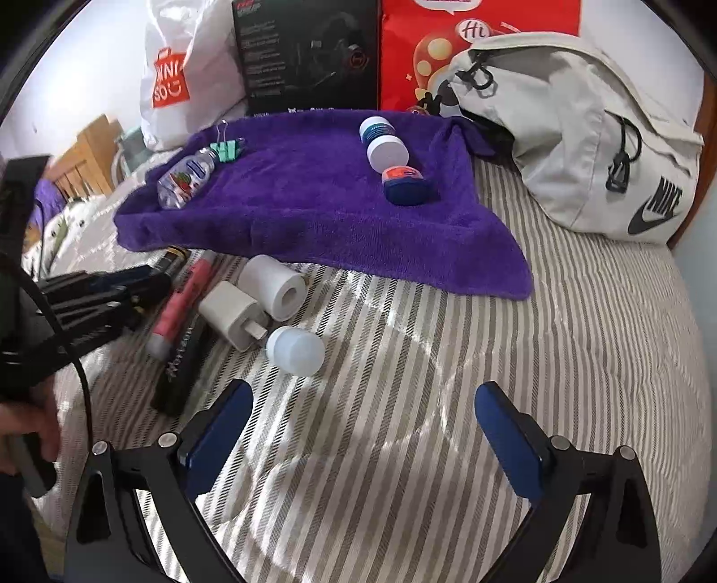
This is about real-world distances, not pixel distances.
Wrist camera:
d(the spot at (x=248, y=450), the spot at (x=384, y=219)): 5.6 inches
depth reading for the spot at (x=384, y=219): 5.8 inches
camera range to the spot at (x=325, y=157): 10.0 inches
